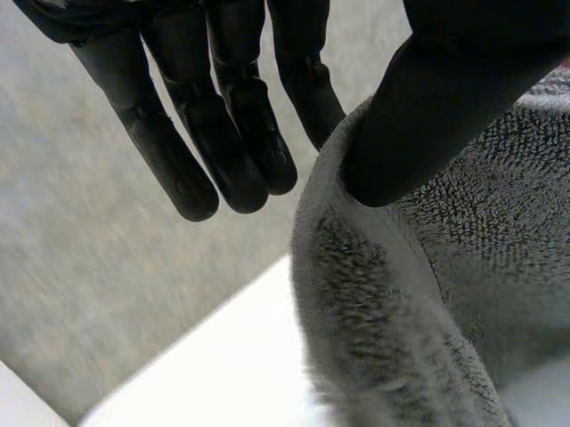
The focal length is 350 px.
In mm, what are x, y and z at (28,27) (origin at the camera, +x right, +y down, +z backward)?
(-376, -278, -509)

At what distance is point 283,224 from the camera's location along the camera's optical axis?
695 millimetres

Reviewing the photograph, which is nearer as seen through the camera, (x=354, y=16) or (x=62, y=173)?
(x=62, y=173)

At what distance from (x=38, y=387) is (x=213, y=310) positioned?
0.29 m

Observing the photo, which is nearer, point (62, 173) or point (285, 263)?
point (62, 173)

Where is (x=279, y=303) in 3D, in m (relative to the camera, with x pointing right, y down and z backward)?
(-0.011, 0.147, -0.589)

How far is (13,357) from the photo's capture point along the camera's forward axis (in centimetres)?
53.5

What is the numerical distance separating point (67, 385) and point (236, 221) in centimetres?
38.6

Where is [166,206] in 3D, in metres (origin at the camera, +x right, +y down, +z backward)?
(-0.206, -0.017, -0.601)

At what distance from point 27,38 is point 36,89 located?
7.1 cm

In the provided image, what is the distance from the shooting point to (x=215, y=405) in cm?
44.6

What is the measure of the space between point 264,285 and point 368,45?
1.783 ft

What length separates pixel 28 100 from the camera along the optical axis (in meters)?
0.52

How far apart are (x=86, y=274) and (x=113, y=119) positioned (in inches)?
10.04

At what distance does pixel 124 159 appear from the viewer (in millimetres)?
572

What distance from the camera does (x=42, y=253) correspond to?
0.54 m

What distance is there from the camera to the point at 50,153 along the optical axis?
536 millimetres

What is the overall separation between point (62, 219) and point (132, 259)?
0.12 metres

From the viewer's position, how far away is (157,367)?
1.913 feet

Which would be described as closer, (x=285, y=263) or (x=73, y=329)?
(x=73, y=329)

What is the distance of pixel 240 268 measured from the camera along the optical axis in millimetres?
666
